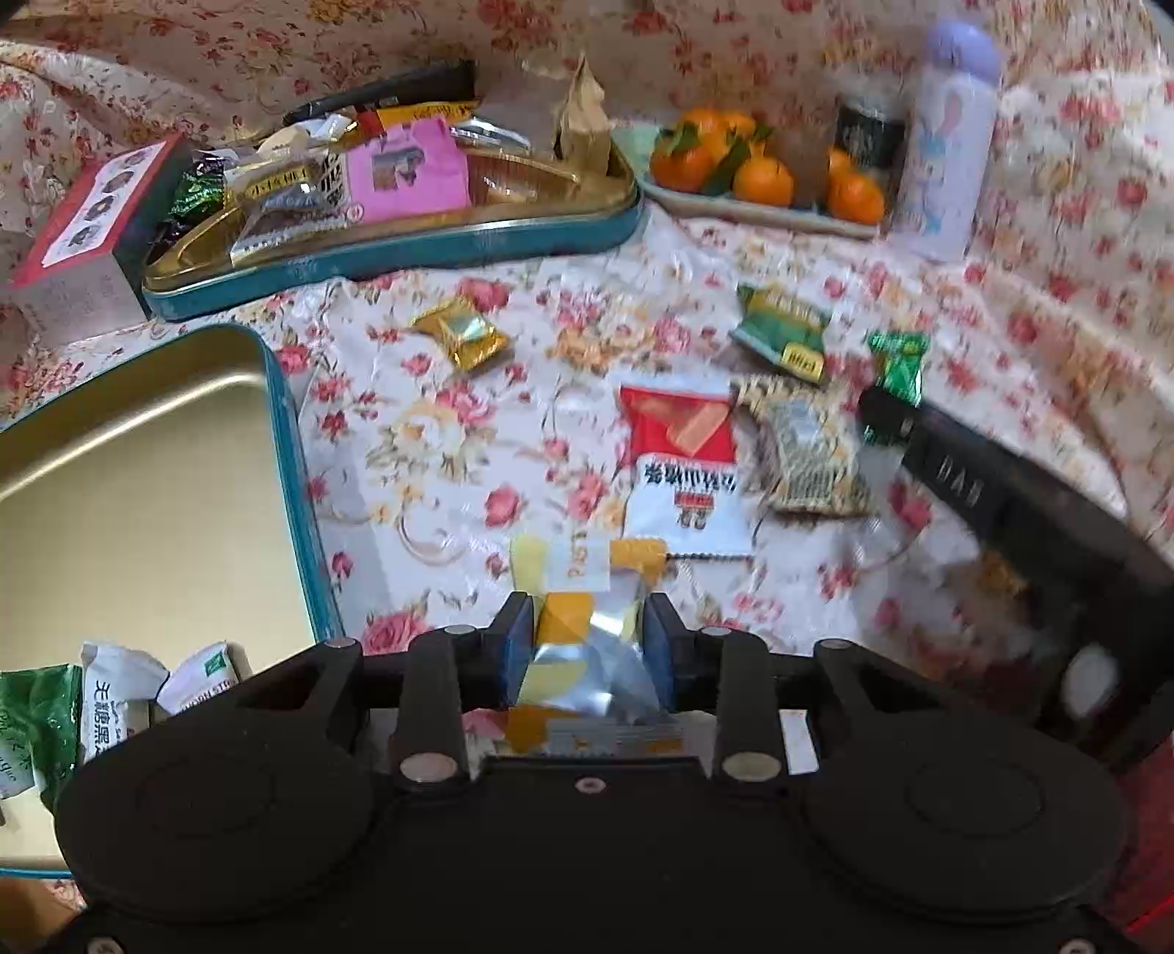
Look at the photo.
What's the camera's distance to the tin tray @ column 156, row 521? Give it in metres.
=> 0.180 m
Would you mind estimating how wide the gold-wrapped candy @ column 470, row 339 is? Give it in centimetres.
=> 2.2 cm
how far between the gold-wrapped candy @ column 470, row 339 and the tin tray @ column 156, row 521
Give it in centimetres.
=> 16.4 cm
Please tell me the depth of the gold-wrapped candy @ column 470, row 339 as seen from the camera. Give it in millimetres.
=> 229 mm
